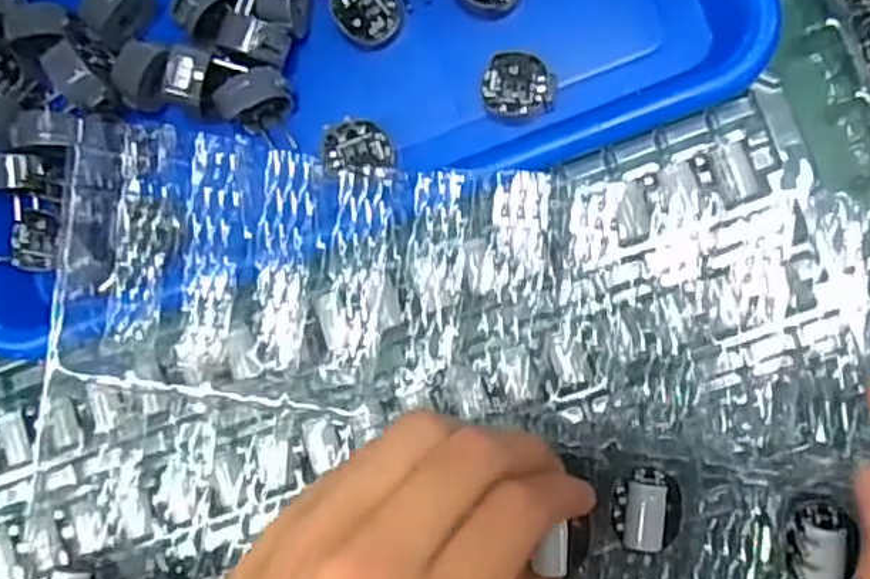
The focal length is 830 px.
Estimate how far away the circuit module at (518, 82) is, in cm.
32.1
